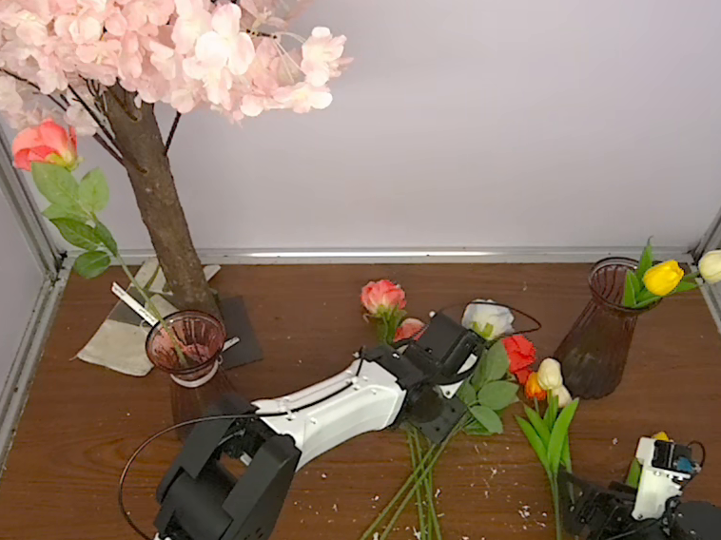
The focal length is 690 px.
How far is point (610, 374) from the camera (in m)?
1.000
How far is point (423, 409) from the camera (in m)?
0.767
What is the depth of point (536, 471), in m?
0.969
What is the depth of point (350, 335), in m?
1.125
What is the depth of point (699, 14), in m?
1.259
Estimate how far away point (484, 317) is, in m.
1.066
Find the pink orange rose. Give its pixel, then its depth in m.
(73, 199), 0.787 m
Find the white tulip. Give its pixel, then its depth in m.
(717, 265), 0.821 m
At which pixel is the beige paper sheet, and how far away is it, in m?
(115, 340), 1.120 m
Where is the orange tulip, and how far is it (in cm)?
(534, 385), 101.6 cm
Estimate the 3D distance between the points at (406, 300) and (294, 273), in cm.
21.5
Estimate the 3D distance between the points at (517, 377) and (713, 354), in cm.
34.2
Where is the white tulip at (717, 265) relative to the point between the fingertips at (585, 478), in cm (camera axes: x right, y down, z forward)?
14.4, -26.2, -3.7
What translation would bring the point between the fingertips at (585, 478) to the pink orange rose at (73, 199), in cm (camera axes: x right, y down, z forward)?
-60.9, -33.6, -7.1
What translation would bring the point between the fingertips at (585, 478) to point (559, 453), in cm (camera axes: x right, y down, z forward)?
-0.1, -1.3, 9.6
